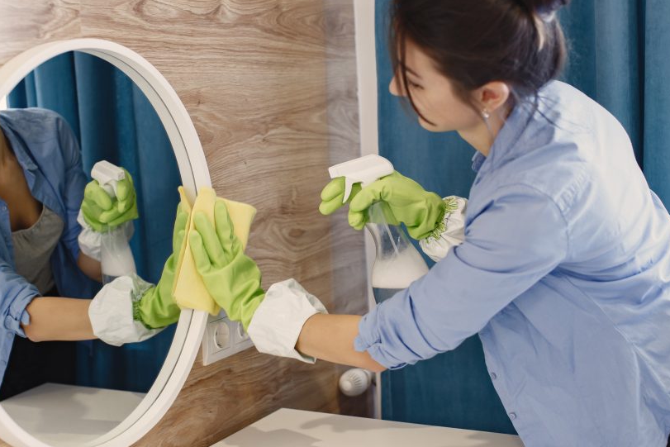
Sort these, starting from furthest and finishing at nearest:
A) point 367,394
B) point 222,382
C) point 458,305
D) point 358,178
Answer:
1. point 367,394
2. point 222,382
3. point 358,178
4. point 458,305

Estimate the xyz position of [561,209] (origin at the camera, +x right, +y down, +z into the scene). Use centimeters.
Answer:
(27, -2, 94)

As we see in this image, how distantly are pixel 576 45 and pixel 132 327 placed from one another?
93 centimetres

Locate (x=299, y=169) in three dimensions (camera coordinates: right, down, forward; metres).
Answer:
(-0.07, -0.11, 1.57)

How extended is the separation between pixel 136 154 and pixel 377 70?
622 millimetres

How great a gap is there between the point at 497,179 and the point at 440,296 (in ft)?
0.55

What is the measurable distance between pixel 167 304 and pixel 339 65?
0.71 meters

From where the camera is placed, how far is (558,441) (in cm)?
113

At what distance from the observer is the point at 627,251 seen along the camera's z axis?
1026 mm

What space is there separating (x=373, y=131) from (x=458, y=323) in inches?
32.6

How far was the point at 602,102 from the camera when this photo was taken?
4.69 feet

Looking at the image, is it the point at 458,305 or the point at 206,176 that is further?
the point at 206,176

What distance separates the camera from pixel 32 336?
1.03 meters

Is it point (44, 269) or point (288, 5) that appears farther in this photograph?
point (288, 5)

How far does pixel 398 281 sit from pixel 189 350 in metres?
0.36

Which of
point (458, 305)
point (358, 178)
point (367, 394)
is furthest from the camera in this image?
point (367, 394)

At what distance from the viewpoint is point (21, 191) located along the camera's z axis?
1.02 m

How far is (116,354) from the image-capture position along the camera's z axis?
118cm

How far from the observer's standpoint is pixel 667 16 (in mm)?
1326

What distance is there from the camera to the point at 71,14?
42.1 inches

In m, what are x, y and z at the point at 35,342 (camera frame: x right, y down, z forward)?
(-0.39, 0.15, 1.04)

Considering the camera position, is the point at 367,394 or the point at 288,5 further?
the point at 367,394

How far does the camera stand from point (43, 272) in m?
1.05
